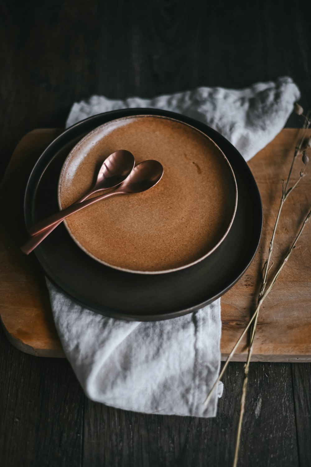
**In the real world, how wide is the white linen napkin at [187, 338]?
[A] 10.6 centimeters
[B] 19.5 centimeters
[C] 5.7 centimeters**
B

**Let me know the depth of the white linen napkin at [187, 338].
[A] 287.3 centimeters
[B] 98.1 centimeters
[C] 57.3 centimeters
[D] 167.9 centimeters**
C

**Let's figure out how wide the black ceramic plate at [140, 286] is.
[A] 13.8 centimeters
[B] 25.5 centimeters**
B

